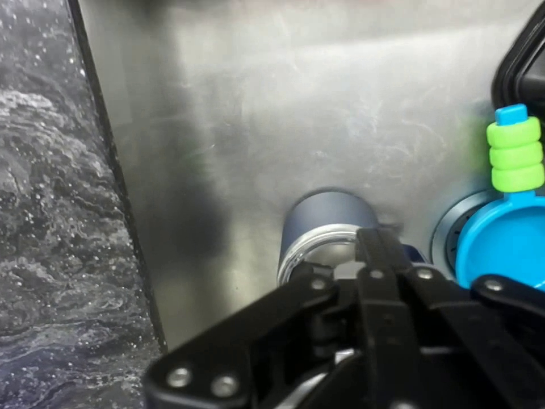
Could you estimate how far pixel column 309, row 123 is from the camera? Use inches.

I'd estimate 14.0 in.

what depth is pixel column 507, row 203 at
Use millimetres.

The depth is 321 mm.

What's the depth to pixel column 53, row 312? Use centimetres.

25.8 cm.

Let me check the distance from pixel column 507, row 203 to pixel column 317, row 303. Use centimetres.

They're about 27.5 cm apart.

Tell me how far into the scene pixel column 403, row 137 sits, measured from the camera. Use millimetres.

Estimated at 350 mm.

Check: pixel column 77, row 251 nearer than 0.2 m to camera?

nope

